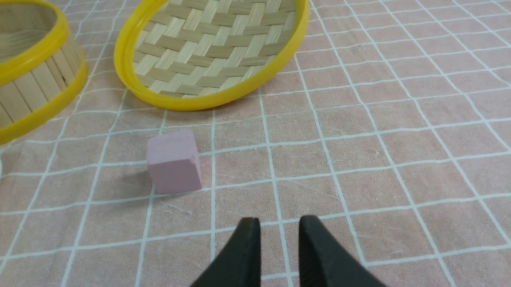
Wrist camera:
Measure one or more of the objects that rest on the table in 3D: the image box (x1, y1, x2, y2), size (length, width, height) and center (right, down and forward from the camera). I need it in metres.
- pink cube: [147, 130, 202, 194], [0.037, 0.033, 0.035], [-0.061, 0.017, 0.284] m

